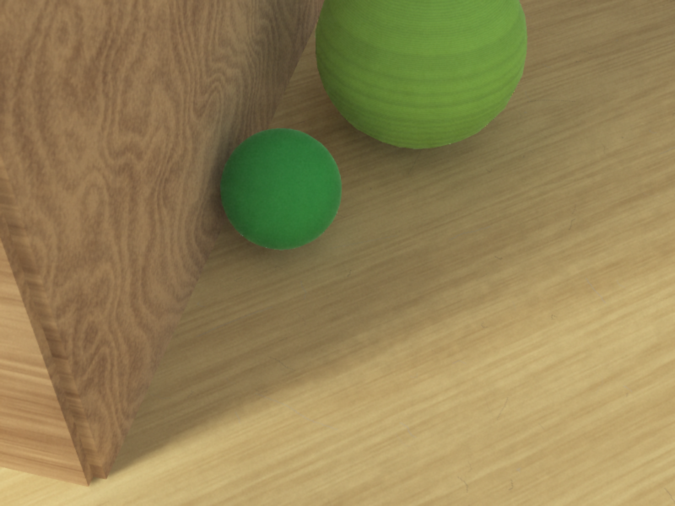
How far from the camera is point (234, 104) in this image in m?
0.343

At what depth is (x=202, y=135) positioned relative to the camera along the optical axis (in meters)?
0.314

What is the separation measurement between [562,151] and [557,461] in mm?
145

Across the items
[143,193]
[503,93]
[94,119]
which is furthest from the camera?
[503,93]

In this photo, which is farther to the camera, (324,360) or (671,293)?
(671,293)

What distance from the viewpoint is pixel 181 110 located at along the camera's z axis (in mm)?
291

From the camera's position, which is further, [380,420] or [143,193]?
[380,420]

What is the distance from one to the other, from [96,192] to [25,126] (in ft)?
0.139

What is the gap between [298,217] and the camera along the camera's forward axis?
32.2 cm

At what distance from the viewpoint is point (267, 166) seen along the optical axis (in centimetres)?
31.9

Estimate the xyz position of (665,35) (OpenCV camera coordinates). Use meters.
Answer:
(0.152, -0.101, 0.444)

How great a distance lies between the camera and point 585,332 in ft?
1.059

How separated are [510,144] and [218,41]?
13.6 centimetres

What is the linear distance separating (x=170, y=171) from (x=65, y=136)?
7.3 cm

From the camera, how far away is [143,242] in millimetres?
279

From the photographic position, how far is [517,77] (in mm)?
360

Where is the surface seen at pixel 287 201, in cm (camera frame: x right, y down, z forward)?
(-1.7, -1.7, 31.9)
